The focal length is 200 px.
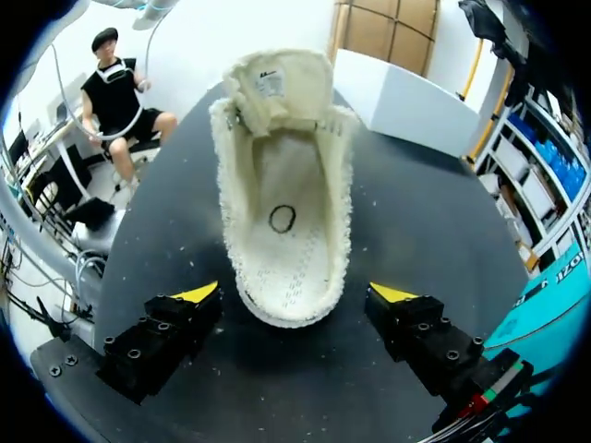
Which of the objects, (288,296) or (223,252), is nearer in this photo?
(288,296)

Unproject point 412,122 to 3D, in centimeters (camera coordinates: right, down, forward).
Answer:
(23.2, -19.3, 30.3)

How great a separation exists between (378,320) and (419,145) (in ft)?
1.302

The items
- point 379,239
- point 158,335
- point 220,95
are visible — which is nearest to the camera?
point 158,335

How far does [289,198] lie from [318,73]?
117 mm

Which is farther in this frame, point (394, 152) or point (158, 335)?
point (394, 152)

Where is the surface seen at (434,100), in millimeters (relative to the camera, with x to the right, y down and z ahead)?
(269, -231, 253)

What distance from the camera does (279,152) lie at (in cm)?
22.6

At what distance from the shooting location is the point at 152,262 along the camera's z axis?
137mm

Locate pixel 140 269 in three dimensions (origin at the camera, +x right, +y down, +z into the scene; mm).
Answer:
(-139, 45, 131)

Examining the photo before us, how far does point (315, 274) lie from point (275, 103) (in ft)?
0.501

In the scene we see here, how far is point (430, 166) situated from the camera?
11.40 inches

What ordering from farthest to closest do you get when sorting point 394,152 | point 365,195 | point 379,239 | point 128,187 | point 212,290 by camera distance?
1. point 128,187
2. point 394,152
3. point 365,195
4. point 379,239
5. point 212,290

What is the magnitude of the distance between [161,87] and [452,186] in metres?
1.897

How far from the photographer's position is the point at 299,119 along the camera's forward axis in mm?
173

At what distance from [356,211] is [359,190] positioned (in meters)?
0.035

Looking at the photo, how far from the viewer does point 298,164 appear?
0.718 ft

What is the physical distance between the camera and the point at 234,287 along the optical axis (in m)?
0.137

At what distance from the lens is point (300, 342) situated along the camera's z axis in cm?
11.8

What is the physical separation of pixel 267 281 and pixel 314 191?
103 mm

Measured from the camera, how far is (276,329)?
12.2 cm

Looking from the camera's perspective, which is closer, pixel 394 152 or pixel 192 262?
pixel 192 262

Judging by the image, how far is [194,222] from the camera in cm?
16.8
